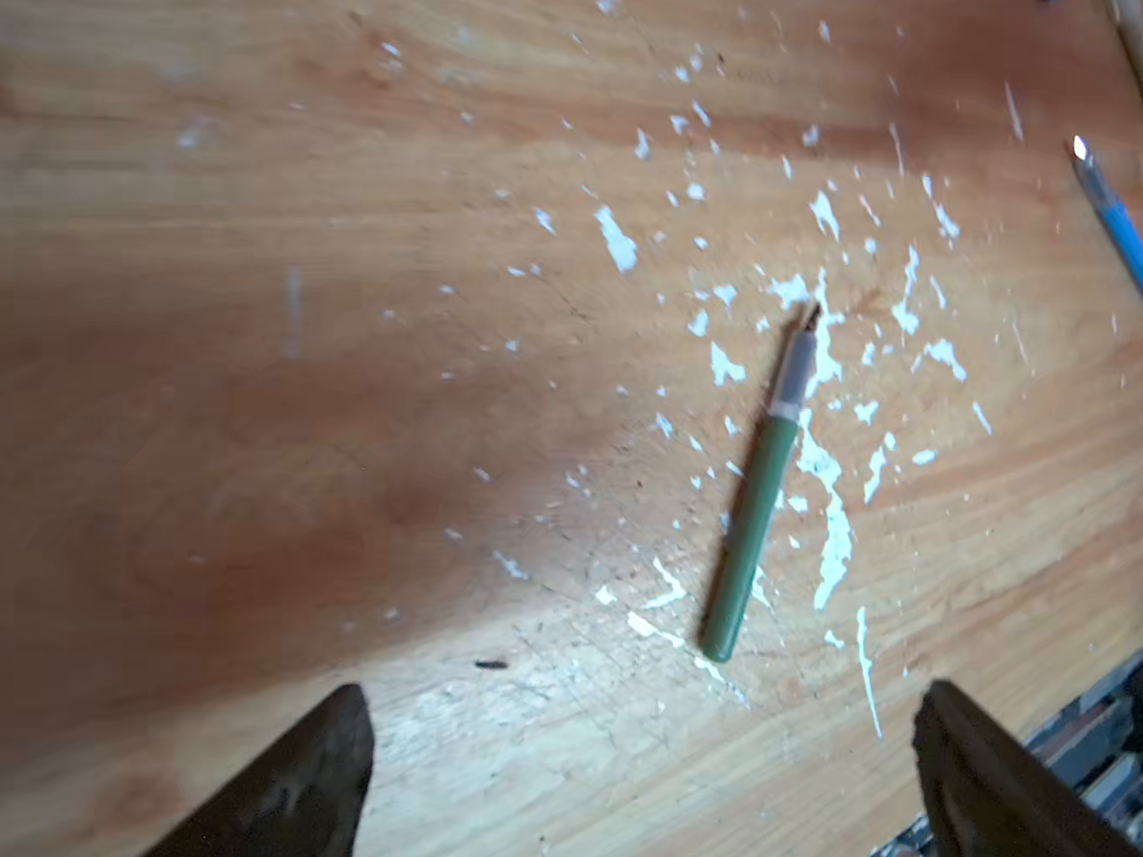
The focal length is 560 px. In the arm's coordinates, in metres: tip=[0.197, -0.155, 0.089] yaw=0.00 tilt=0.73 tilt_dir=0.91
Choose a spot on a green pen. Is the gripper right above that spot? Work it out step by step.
Green pen: at (765, 474)
Going straight down, the gripper lands at: (507, 604)
Gap right in the picture ≈ 0.090 m
Gap up in the picture ≈ 0.032 m
Picture right, in the arm's axes = (cos(yaw), sin(yaw)) = (cos(0.00), sin(0.00)) = (1.000, 0.000)
Picture up, in the arm's axes = (-sin(yaw), cos(yaw)) = (0.000, 1.000)
Move = gap right × picture right + gap up × picture up = 0.090 × (1.000, 0.000) + 0.032 × (0.000, 1.000) = (0.090, 0.032) m
New position = tip + move = (0.197, -0.155) + (0.090, 0.032) = (0.287, -0.123) m
Distance to move = √(0.090² + 0.032²) = 0.096 m
Lined up (within 0.02 m)? 0.096 ≥ 0.02, so no
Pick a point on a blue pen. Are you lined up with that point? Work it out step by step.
Blue pen: at (1110, 210)
Going straight down, the gripper lands at: (507, 604)
Gap right in the picture ≈ 0.355 m
Gap up in the picture ≈ 0.169 m
Picture right, in the arm's axes = (cos(yaw), sin(yaw)) = (cos(0.00), sin(0.00)) = (1.000, 0.000)
Picture up, in the arm's axes = (-sin(yaw), cos(yaw)) = (0.000, 1.000)
Move = gap right × picture right + gap up × picture up = 0.355 × (1.000, 0.000) + 0.169 × (0.000, 1.000) = (0.355, 0.169) m
New position = tip + move = (0.197, -0.155) + (0.355, 0.169) = (0.552, 0.014) m
Distance to move = √(0.355² + 0.169²) = 0.393 m
Lined up (within 0.02 m)? 0.393 ≥ 0.02, so no
